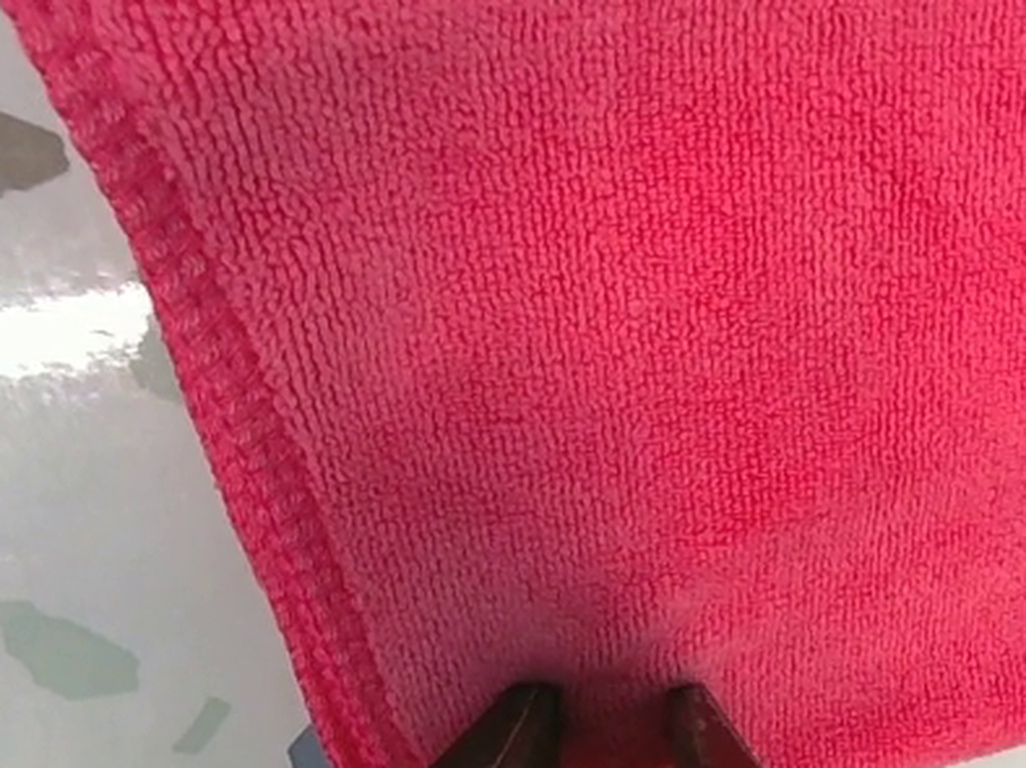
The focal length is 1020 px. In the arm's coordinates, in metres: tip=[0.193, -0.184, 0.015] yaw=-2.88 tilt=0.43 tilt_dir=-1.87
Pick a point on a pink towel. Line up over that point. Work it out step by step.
Pink towel: at (912, 324)
Going straight down, the gripper lands at: (609, 701)
Error right in the picture ≈ 0.039 m
Error up in the picture ≈ 0.055 m
Picture right, in the arm's axes = (cos(yaw), sin(yaw)) = (cos(-2.88), sin(-2.88)) = (-0.966, -0.259)
Picture up, in the arm's axes = (-sin(yaw), cos(yaw)) = (0.259, -0.966)
Move = error right × picture right + error up × picture up = 0.039 × (-0.966, -0.259) + 0.055 × (0.259, -0.966) = (-0.023, -0.063) m
Goal = tip + move = (0.193, -0.184) + (-0.023, -0.063) = (0.170, -0.247) m
Distance to move = √((-0.023)² + (-0.063)²) = 0.067 m
Lined up before moving (within 0.02 m)? 0.067 ≥ 0.02, so no
